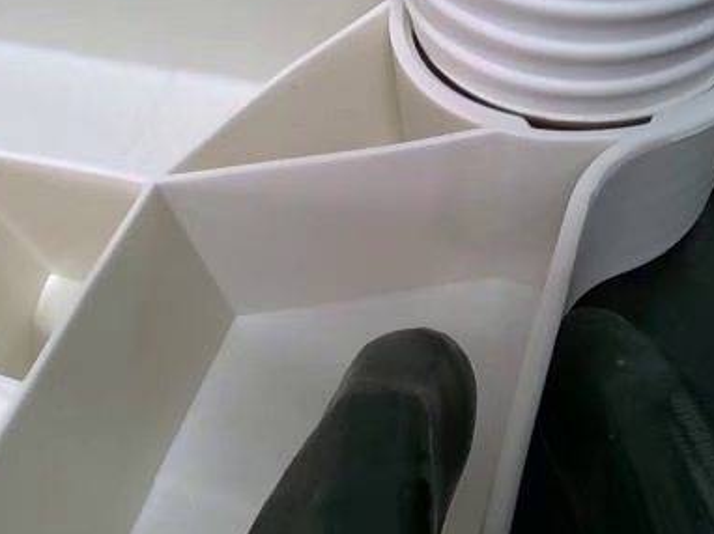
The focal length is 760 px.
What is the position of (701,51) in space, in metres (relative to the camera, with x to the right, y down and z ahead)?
(0.043, -0.027, 0.090)

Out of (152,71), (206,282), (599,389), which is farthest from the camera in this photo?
(152,71)

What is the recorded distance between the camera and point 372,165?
110 mm

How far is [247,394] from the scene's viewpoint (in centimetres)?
13.7

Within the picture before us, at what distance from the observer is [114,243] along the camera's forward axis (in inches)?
4.52

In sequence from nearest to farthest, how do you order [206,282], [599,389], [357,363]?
1. [599,389]
2. [357,363]
3. [206,282]

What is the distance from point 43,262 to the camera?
0.151m

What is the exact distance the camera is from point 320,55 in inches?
4.96

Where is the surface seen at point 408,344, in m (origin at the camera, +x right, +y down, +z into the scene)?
(0.007, 0.010, 0.099)

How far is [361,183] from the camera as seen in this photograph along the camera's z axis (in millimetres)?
113

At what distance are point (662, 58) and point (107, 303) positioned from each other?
8.3 cm

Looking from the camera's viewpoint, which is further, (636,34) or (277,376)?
(277,376)

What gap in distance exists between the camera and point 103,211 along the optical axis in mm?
135

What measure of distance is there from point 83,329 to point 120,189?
1.19 inches

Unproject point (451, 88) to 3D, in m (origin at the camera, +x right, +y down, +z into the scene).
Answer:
(0.014, -0.027, 0.112)

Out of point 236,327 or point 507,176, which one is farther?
point 236,327

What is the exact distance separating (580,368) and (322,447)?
3.2 centimetres

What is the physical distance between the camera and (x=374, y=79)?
129mm

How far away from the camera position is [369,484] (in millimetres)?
62

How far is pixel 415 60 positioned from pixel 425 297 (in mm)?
42

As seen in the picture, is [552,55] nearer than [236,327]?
Yes

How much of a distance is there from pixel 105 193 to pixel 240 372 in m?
0.039

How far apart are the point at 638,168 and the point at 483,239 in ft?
0.096
